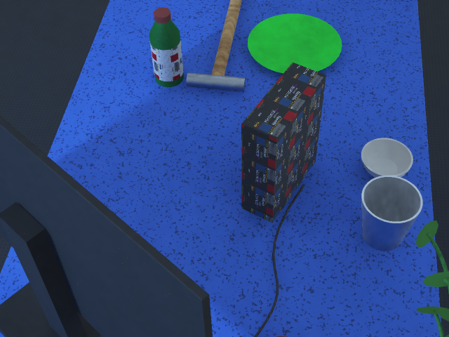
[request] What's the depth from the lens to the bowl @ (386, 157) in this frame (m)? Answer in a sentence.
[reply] I'd estimate 1.17 m.
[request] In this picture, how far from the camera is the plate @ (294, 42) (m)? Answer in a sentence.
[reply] It's 1.38 m away.
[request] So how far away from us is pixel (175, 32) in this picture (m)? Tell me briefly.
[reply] 1.23 m from the camera.
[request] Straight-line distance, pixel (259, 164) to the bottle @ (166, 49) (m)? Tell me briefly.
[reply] approx 0.35 m
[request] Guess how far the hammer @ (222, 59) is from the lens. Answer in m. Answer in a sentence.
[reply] The depth is 1.32 m.
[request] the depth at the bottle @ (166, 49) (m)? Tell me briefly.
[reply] Around 1.23 m.
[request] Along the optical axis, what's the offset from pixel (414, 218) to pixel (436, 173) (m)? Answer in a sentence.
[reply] It's 1.15 m farther away.
